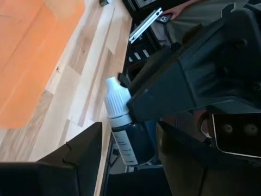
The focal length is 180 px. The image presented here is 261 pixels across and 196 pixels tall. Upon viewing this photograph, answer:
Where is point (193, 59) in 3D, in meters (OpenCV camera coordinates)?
(0.035, -0.021, 0.101)

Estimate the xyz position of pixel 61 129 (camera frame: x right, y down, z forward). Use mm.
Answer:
(-125, 56, 305)

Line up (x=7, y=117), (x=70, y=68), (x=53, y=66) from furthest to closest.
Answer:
(x=70, y=68), (x=53, y=66), (x=7, y=117)

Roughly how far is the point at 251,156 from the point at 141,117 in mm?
106

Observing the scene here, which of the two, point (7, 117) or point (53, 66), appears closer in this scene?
point (7, 117)

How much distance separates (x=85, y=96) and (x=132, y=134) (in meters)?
0.301

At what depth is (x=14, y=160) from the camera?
8.96 inches

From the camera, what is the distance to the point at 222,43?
106 mm

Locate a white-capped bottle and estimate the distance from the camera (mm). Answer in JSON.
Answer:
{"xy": [119, 121], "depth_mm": 86}

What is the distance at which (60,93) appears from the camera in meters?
0.317

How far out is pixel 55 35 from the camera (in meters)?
0.324

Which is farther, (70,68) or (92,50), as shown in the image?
(92,50)

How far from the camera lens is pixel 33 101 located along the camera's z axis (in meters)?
0.266

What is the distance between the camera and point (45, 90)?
0.289m

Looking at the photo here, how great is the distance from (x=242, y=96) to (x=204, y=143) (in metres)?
0.049

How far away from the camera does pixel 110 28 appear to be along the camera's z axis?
50.9 cm

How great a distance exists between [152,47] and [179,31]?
0.932 feet

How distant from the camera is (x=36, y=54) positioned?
0.926 ft
